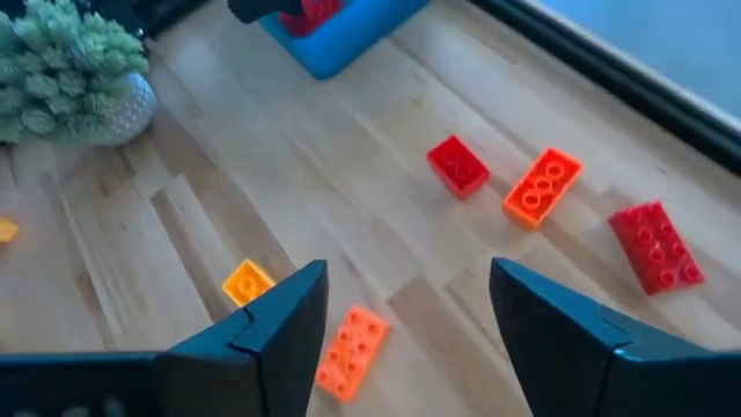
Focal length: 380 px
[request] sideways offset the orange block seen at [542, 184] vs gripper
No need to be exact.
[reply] Right by 123 millimetres.
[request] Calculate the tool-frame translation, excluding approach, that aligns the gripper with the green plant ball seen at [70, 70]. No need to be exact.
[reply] Left by 287 millimetres / up by 56 millimetres.
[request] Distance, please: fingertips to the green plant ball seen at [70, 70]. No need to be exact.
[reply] 392 millimetres.
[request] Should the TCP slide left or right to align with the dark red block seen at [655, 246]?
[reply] Right.
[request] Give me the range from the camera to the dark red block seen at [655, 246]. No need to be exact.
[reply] 270 millimetres.
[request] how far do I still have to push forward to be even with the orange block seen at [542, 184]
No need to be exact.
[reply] 195 millimetres.
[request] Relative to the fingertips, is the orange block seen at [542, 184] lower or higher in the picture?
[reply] Higher.
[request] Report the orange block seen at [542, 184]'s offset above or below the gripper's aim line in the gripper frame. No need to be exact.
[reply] Down by 31 millimetres.
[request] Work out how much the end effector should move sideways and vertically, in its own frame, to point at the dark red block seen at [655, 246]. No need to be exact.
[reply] Right by 191 millimetres / down by 63 millimetres.
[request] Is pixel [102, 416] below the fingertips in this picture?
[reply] Yes.
